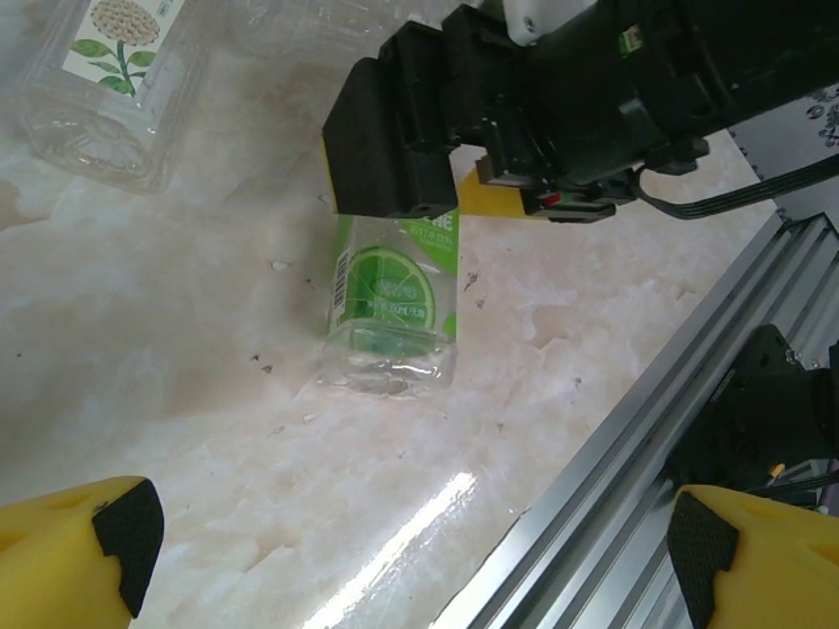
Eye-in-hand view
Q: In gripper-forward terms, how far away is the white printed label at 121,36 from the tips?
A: 16.5 cm
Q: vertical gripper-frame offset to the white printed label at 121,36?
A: 8.4 cm up
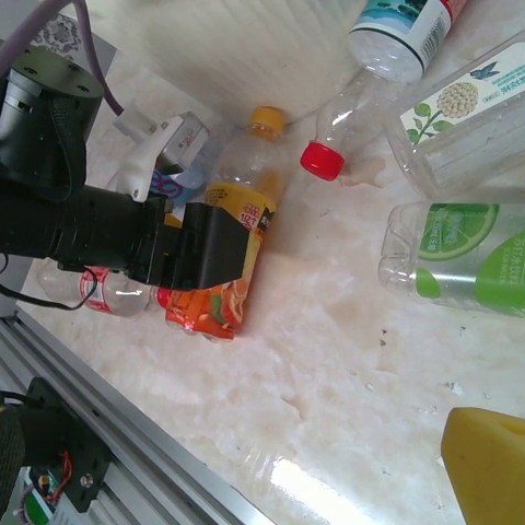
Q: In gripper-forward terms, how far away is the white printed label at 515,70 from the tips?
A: 18.8 cm
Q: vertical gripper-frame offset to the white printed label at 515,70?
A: 6.8 cm up
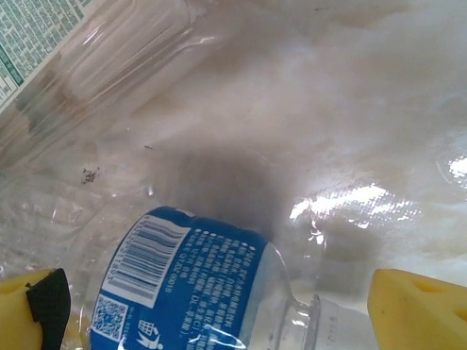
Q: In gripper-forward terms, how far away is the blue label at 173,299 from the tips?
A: 1.1 cm
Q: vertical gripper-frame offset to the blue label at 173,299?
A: 1.6 cm down
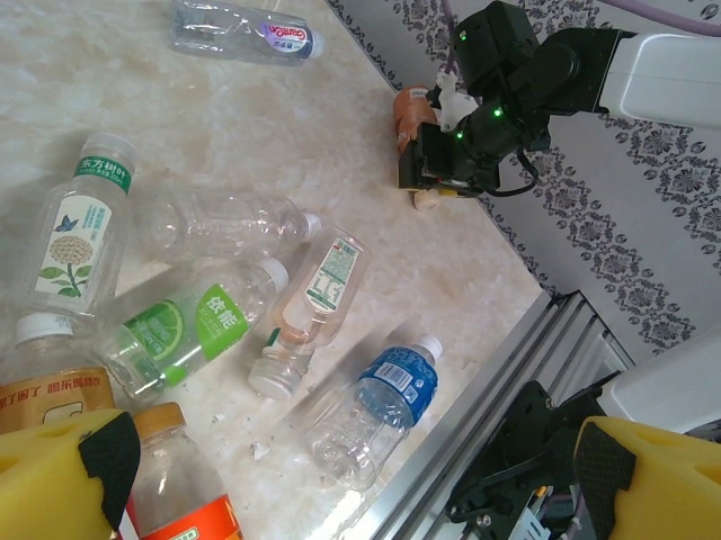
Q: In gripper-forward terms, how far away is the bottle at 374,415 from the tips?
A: 21.2 cm
